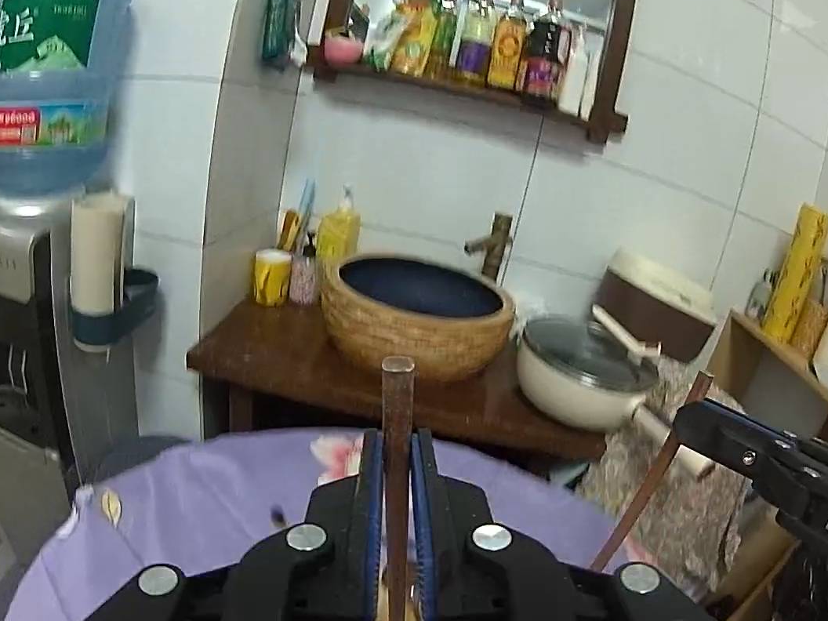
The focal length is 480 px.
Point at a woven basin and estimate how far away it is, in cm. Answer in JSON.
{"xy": [387, 323], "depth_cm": 79.4}
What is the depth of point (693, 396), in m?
0.164
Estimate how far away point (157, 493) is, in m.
0.495
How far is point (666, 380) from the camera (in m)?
0.838
